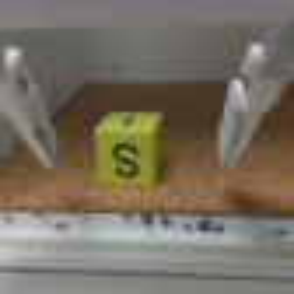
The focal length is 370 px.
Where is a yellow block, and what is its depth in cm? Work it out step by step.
Position in the image: (127, 145)
Edge pixels: (99, 148), (159, 148)
Size in pixels = 159 - 99 = 60 px
Real size ≈ 3.5 cm
Depth = focal length · real size / size in pixels = 370 · 3.5 / 60 = 21.6 cm
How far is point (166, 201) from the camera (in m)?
0.20
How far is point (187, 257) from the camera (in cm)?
18.0
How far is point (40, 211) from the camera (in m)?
0.20
